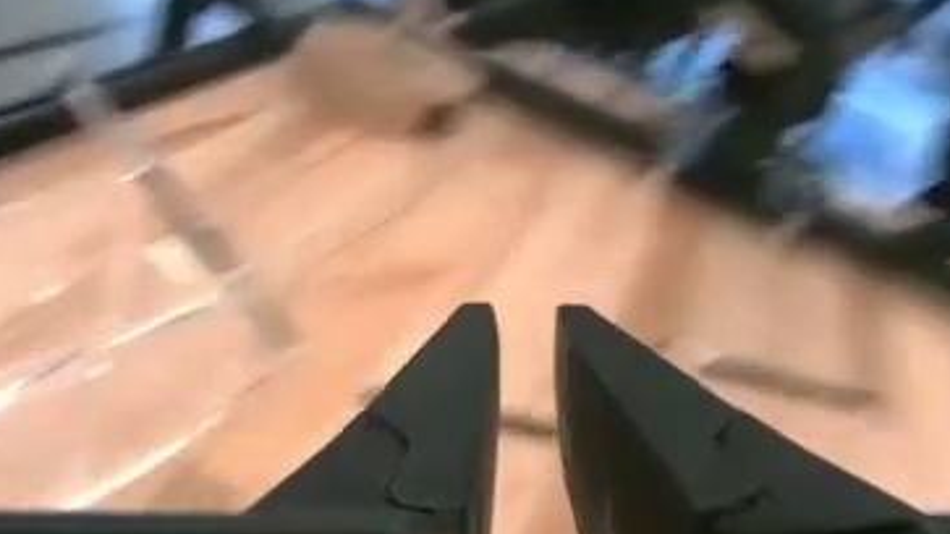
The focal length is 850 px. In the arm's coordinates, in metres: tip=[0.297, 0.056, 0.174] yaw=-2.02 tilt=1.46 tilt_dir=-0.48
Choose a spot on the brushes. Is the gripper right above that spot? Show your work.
Brushes: at (527, 422)
Where the gripper would land: below the picture
Gap right in the picture ≈ 0.074 m
Gap up in the picture ≈ 0.215 m
Picture right, in the arm's axes = (cos(yaw), sin(yaw)) = (cos(-2.02), sin(-2.02)) = (-0.434, -0.901)
Picture up, in the arm's axes = (-sin(yaw), cos(yaw)) = (0.901, -0.434)
Move = gap right × picture right + gap up × picture up = 0.074 × (-0.434, -0.901) + 0.215 × (0.901, -0.434) = (0.162, -0.160) m
Goal = tip + move = (0.297, 0.056) + (0.162, -0.160) = (0.459, -0.104) m
Distance to move = √(0.162² + (-0.160)²) = 0.228 m
Lined up (within 0.02 m)? 0.228 ≥ 0.02, so no
